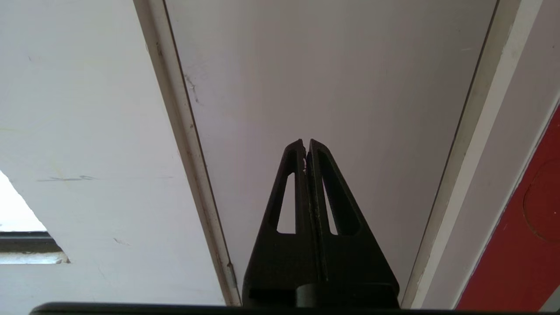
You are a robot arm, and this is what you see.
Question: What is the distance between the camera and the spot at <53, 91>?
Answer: 511 mm.

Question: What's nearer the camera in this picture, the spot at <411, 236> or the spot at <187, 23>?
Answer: The spot at <187, 23>.

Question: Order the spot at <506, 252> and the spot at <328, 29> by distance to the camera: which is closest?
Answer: The spot at <328, 29>.

